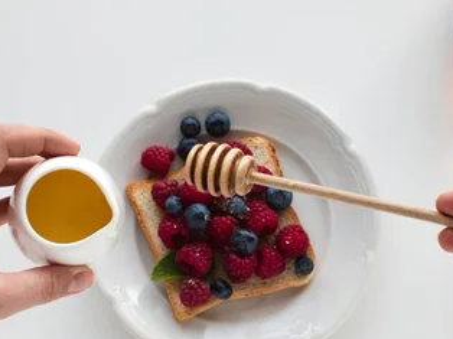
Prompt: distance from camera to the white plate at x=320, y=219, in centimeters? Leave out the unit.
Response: 80.5

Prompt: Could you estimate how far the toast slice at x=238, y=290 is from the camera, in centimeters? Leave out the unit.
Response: 79.1

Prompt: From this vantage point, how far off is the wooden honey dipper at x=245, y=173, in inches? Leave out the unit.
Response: 26.6

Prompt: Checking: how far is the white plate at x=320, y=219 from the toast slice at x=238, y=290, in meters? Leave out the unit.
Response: 0.073

